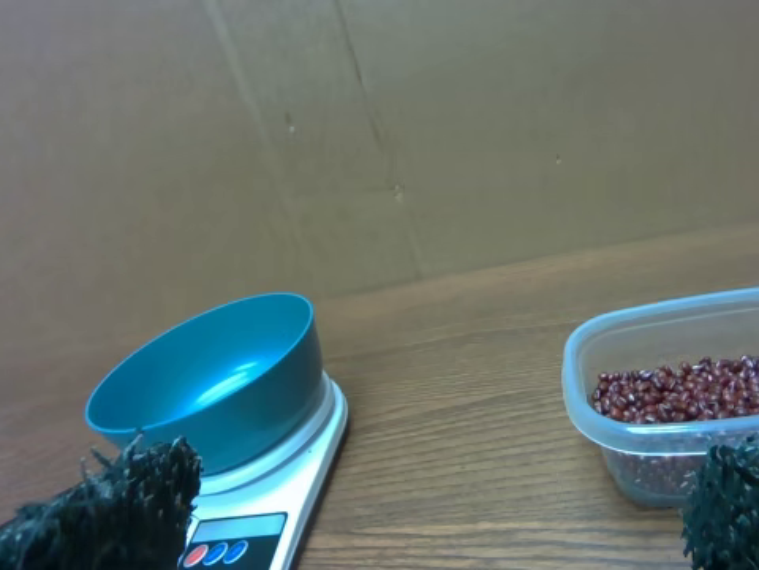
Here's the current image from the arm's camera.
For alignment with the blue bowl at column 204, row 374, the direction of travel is left.
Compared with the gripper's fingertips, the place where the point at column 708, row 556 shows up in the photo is lower.
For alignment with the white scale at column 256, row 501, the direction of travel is left.
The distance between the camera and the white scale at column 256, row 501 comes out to 34.2 cm.
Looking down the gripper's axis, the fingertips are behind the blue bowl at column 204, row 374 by 29.7 cm.
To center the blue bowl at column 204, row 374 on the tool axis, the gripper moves 21.6 cm left and 18.6 cm down.
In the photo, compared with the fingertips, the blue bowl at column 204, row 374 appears higher.
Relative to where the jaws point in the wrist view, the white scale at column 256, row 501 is 20.4 cm down.
